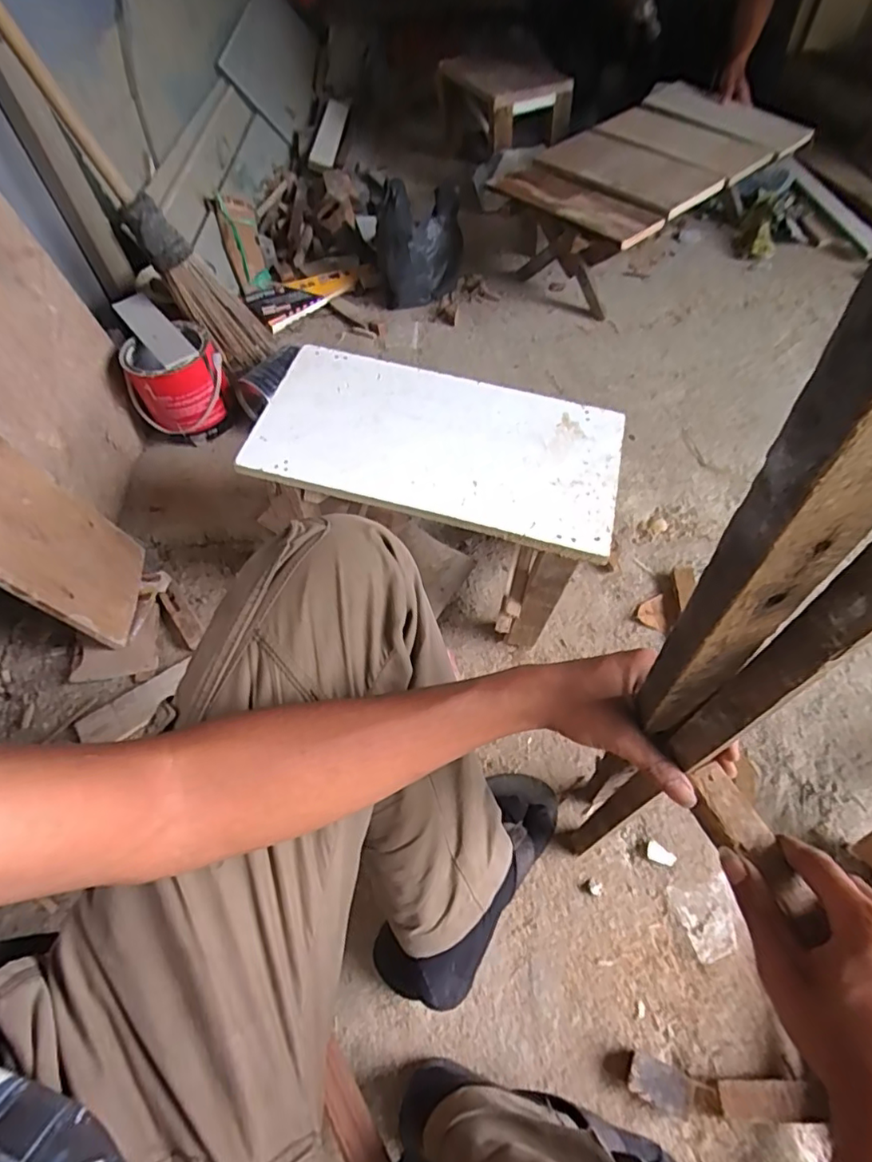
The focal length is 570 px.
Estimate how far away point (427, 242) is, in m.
1.155
